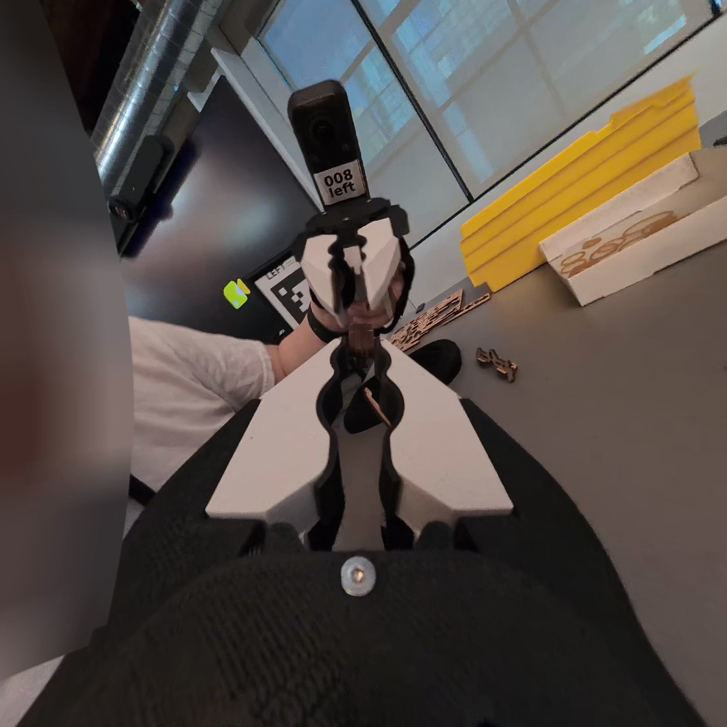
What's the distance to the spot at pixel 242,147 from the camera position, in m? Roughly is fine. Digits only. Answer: 1.39
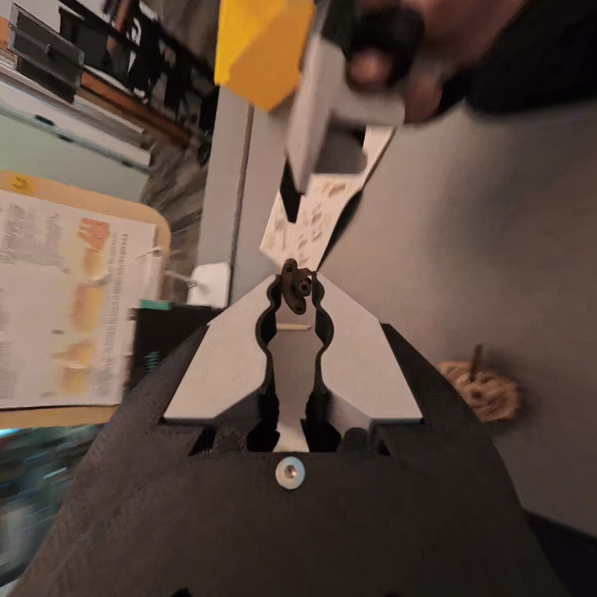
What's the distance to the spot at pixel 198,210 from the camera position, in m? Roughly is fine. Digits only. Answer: 2.40
